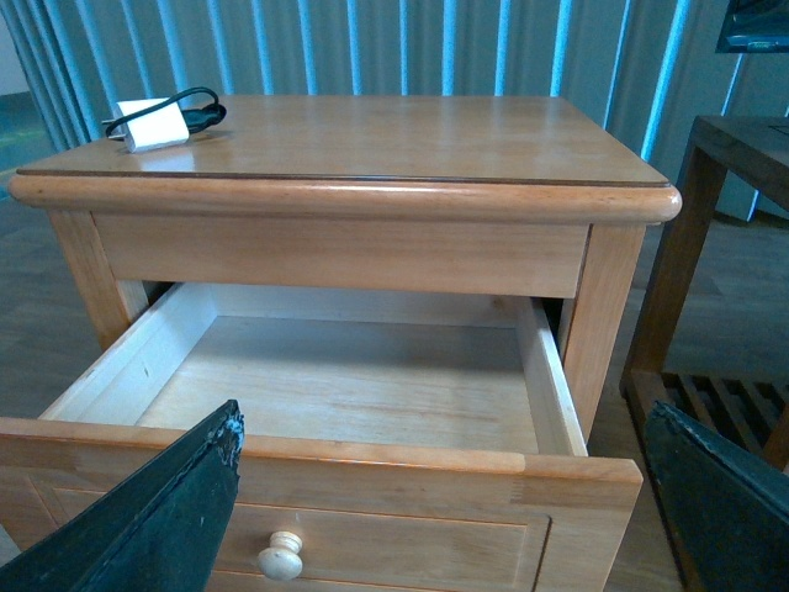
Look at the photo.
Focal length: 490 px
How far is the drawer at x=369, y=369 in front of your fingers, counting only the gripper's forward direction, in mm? 297
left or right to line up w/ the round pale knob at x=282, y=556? left
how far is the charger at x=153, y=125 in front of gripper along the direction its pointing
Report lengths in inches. 13
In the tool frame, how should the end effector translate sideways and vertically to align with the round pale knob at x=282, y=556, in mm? left by 69, then down by 181
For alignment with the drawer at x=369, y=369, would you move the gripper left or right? left
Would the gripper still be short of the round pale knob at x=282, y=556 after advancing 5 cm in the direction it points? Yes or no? yes
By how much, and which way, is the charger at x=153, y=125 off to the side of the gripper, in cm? left by 20
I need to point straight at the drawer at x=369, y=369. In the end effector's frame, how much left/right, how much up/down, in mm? left by 34, then down by 219
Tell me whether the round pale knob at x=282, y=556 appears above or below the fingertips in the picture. below
